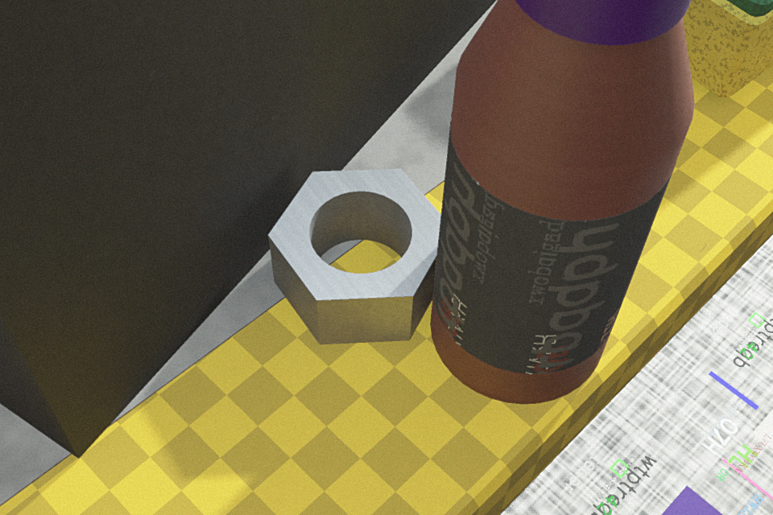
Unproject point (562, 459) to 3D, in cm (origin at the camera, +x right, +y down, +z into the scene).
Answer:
(19.3, 22.1, 111.9)

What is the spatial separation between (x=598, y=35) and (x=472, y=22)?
0.163m

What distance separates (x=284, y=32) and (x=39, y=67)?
71mm

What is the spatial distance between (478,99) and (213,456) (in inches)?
4.23

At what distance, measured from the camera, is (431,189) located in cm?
28.1

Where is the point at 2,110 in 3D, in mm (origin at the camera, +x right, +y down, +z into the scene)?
(-60, -23, 158)

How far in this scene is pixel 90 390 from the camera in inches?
8.76

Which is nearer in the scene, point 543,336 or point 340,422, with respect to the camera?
point 543,336

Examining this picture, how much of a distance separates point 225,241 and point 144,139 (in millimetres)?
53

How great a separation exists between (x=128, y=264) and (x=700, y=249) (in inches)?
5.88

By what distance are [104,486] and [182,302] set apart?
45mm

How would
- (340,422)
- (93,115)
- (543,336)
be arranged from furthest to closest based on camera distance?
1. (340,422)
2. (543,336)
3. (93,115)

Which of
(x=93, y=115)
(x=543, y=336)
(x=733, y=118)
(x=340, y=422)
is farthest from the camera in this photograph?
(x=733, y=118)

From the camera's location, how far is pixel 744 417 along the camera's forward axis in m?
1.153

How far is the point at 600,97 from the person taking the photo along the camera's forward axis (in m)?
0.167

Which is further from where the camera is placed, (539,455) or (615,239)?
(539,455)

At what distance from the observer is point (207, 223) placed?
0.761 feet

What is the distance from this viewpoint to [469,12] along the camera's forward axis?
12.22 inches

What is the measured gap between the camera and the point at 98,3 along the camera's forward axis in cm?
16.6

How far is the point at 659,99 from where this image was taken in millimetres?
171

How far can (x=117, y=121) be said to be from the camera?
185 mm

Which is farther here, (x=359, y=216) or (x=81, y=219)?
(x=359, y=216)

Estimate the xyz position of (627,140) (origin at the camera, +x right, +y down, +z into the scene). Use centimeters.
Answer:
(4.1, -2.0, 17.2)
